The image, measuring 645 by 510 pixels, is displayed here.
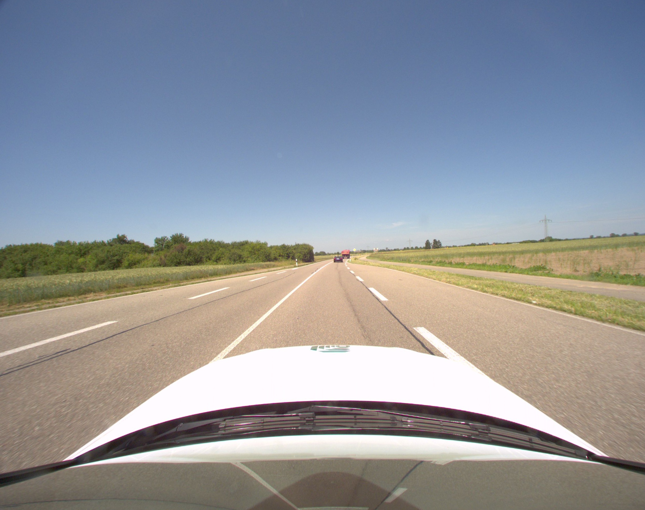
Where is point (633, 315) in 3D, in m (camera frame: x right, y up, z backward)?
(7.13, -1.42, -5.62)

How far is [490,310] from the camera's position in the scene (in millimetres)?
6194

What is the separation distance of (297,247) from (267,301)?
65.0m

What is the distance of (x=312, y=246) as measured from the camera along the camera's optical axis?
77.5m

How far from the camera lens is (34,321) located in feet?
19.8

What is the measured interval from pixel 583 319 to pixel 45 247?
309 ft

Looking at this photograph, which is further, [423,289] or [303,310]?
[423,289]

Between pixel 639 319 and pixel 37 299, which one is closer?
pixel 639 319

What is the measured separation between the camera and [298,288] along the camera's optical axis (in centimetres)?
1109

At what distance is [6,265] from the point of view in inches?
2060

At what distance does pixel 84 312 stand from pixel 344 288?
8.62 metres

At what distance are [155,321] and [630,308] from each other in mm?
11771

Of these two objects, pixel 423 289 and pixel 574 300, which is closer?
pixel 574 300

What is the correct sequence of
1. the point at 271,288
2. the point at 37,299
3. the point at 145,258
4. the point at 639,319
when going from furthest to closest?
the point at 145,258, the point at 37,299, the point at 271,288, the point at 639,319

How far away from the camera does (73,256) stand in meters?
53.9

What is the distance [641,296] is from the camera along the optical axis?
7.26m

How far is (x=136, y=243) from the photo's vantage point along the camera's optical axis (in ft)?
238

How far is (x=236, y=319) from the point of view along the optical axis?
5.86m

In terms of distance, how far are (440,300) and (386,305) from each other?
6.55ft

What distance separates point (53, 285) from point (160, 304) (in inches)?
542

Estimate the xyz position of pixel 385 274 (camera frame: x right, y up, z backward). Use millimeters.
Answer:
(4392, -1520, -18169)

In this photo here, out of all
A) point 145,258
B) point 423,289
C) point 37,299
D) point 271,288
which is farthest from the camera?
point 145,258

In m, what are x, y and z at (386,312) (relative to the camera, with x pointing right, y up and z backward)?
(1.58, -1.55, -6.47)
